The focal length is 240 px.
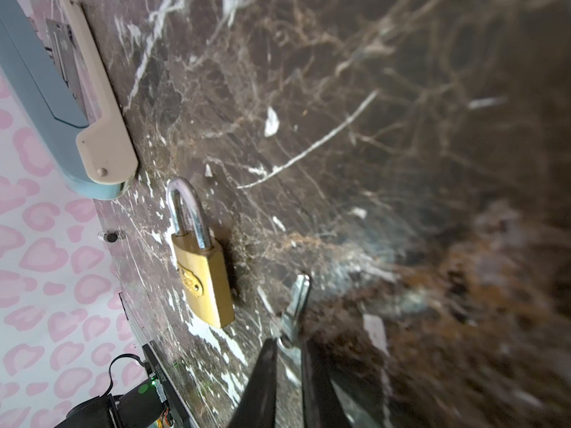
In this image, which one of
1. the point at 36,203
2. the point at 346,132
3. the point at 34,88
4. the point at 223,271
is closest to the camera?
the point at 346,132

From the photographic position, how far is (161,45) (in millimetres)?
119

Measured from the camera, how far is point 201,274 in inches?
4.63

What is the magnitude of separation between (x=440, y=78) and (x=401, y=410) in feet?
0.272

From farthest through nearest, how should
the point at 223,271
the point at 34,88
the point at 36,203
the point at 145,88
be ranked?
the point at 36,203, the point at 34,88, the point at 145,88, the point at 223,271

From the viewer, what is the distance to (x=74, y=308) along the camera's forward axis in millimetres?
586

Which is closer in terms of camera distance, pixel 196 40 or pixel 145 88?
pixel 196 40

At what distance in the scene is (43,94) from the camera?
17.2 centimetres

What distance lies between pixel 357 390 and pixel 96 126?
23.0cm

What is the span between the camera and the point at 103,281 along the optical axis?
0.618m

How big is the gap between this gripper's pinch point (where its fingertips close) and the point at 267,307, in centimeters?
2.1

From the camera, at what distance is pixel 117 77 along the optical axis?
184 mm

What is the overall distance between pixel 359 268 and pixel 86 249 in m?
0.720

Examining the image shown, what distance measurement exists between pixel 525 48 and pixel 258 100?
6.5 cm

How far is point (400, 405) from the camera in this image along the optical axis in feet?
0.231

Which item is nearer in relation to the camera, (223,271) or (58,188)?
(223,271)

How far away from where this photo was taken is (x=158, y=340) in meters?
0.375

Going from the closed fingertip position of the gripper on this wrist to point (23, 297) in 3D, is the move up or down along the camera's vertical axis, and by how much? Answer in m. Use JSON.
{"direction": "down", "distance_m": 0.117}

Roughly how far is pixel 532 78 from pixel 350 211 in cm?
4.0

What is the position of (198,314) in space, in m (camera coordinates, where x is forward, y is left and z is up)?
(0.130, 0.047, -0.050)

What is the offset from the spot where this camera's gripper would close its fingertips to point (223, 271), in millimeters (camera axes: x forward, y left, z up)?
(25, 31, 24)

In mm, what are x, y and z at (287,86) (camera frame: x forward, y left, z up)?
(70, -1, 35)

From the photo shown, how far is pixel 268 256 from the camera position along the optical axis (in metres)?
0.100

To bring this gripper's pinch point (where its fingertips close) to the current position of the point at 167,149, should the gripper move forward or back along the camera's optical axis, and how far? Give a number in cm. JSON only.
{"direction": "forward", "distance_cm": 5.5}

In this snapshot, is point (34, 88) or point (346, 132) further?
point (34, 88)

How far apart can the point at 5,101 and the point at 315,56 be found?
69.5 cm

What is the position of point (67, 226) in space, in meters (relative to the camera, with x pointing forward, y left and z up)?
(0.554, 0.495, -0.027)
